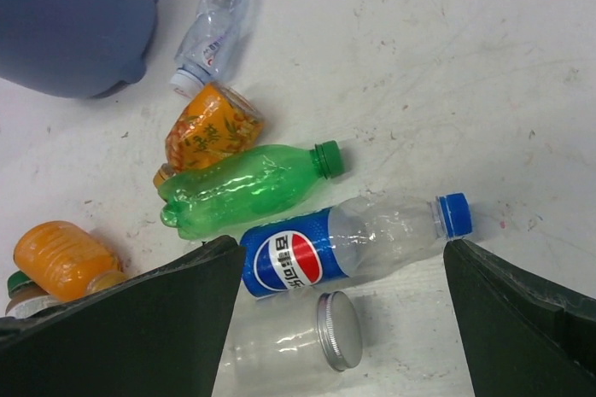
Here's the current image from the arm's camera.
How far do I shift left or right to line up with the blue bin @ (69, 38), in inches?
11.4 inches to the left
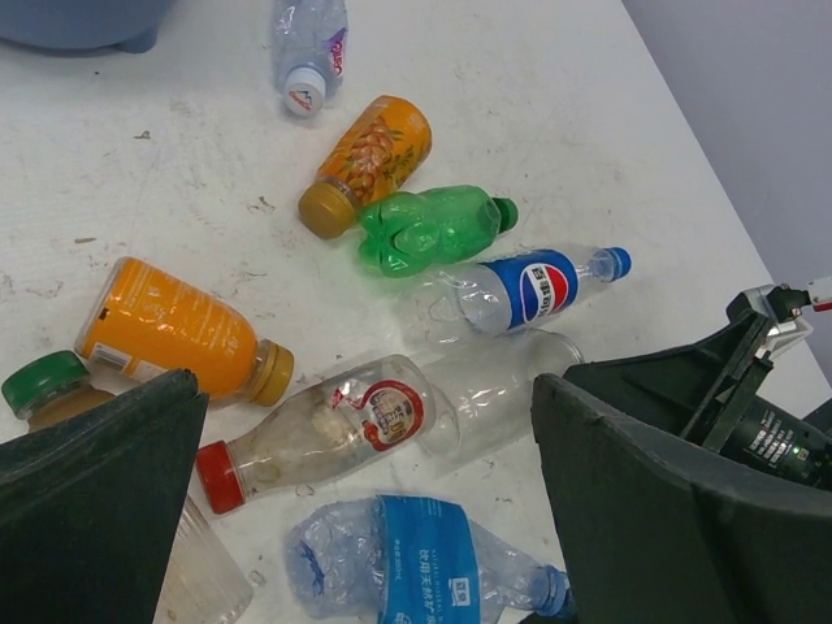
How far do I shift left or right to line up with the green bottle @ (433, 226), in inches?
1.5 inches to the right
